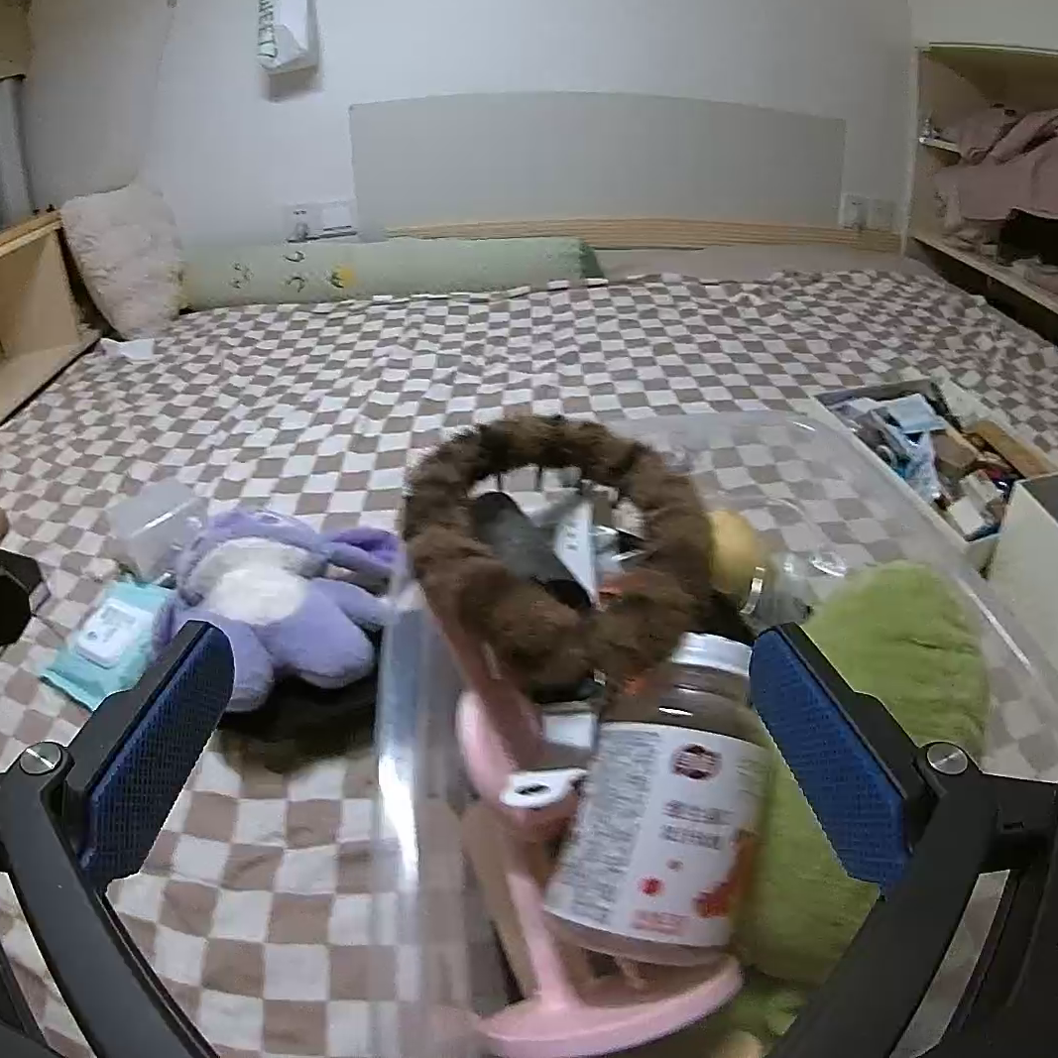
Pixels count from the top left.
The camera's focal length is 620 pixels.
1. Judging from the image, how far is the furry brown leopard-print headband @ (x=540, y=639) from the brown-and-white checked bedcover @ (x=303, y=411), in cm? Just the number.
70.2
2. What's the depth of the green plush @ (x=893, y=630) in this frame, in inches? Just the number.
7.2
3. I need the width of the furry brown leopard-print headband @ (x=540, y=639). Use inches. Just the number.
4.8
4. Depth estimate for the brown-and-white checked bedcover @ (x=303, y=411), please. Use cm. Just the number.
83.2
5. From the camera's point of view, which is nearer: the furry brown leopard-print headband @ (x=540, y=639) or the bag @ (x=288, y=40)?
furry brown leopard-print headband
